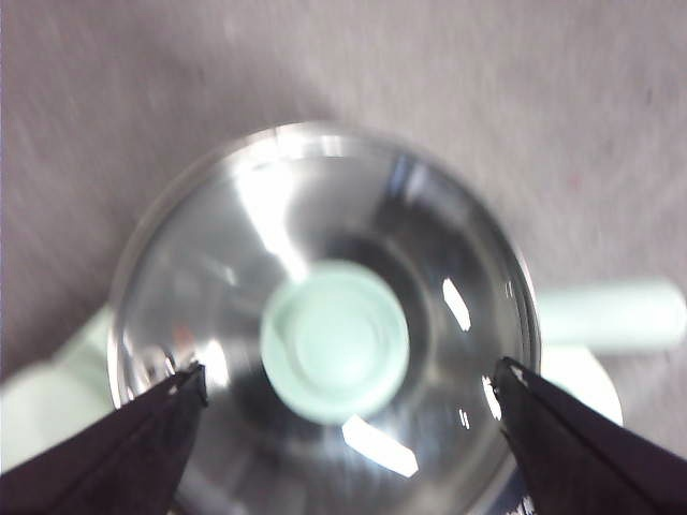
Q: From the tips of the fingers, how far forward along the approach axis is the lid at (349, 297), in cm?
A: 2.7 centimetres.
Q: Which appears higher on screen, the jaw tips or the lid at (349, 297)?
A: The lid at (349, 297).
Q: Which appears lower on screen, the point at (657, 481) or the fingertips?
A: The point at (657, 481).
